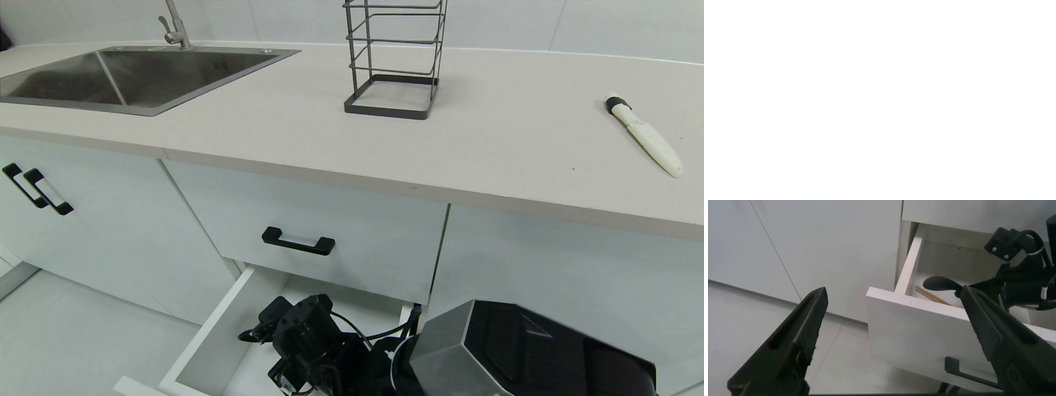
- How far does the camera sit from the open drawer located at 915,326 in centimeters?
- 25.3 centimetres.
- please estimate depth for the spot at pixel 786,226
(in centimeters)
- 48.7 centimetres.
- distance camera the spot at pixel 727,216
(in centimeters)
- 52.4 centimetres.
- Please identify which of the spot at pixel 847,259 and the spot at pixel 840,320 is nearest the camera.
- The spot at pixel 847,259.
